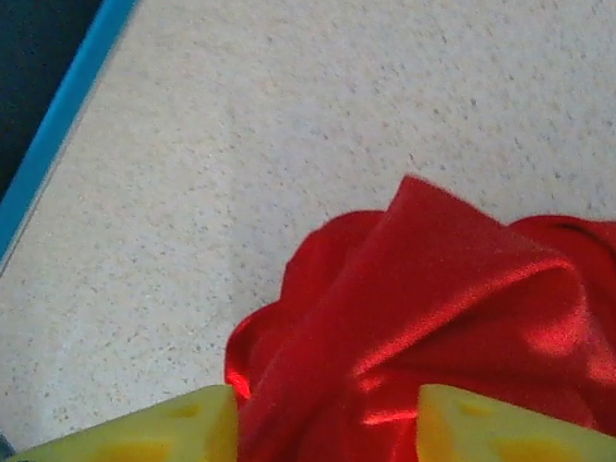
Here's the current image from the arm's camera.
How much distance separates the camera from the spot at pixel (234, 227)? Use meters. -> 0.420 meters
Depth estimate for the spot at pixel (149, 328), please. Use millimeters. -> 435 millimeters
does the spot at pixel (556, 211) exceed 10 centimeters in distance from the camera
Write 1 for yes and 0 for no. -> 1
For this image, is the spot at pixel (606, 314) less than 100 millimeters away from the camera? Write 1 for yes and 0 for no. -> 0
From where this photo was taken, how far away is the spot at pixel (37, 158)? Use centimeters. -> 61.1 centimeters
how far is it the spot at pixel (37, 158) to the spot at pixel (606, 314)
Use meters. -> 0.621 meters
